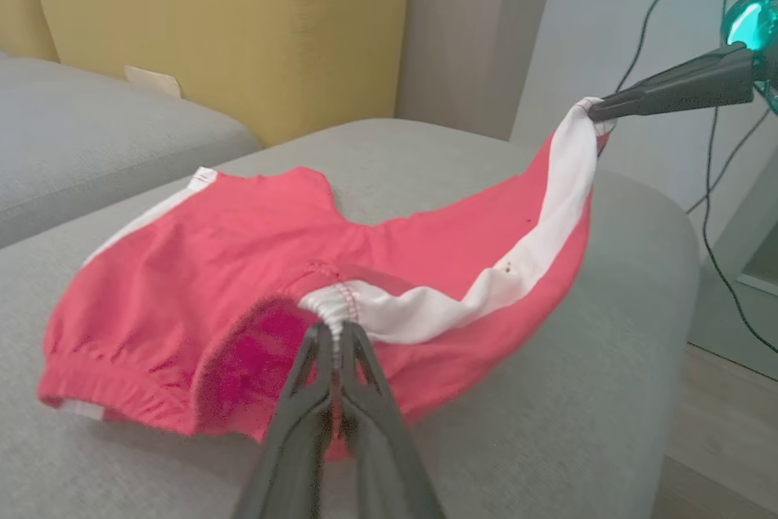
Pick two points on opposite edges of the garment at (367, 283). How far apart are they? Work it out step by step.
Physical size ≈ 26.8 cm
Endpoints: (44, 341), (585, 244)
Size in pixels = √((585 - 44)² + (341 - 244)²) = 550 px
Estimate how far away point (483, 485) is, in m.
0.192
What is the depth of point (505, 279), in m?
0.189
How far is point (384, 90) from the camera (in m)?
0.816
